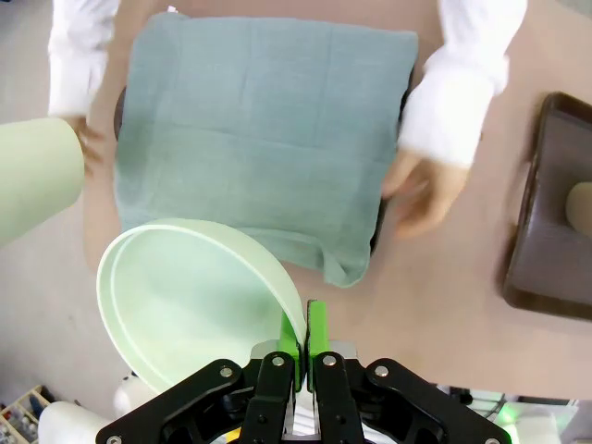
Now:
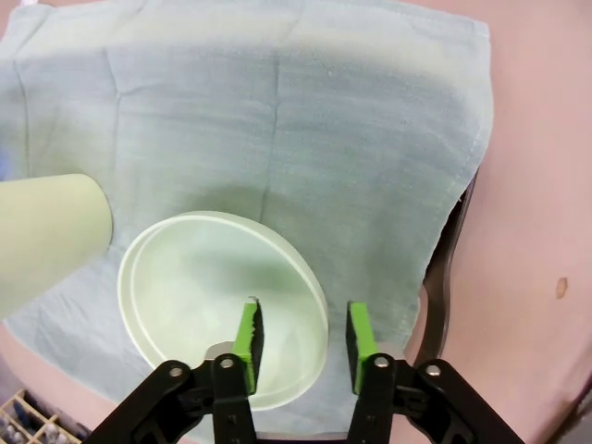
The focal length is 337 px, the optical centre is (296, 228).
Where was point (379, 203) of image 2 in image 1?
[375, 88]
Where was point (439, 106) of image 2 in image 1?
[395, 46]
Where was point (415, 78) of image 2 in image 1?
[385, 36]
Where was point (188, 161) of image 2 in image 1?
[287, 76]
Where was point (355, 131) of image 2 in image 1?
[363, 59]
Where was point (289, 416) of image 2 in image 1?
[334, 219]
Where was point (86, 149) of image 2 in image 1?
[225, 73]
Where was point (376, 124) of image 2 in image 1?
[371, 55]
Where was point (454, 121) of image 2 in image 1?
[401, 50]
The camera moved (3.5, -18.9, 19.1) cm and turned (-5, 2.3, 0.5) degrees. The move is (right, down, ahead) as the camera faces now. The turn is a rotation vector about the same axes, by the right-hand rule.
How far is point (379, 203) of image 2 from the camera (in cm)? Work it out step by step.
In image 1: (375, 88)
Lens distortion: too large to triangulate
Depth ≈ 17.2 cm
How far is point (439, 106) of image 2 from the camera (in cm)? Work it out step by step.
In image 1: (395, 46)
Lens distortion: too large to triangulate
Depth ≈ 13.8 cm
